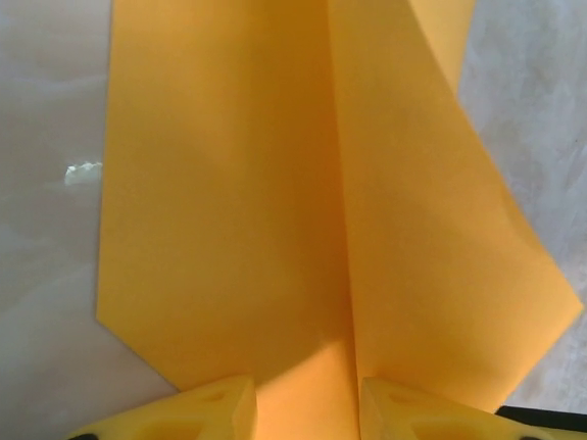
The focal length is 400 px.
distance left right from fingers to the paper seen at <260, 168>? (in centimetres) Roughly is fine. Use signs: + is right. -1
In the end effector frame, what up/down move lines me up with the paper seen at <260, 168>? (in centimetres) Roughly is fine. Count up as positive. 5
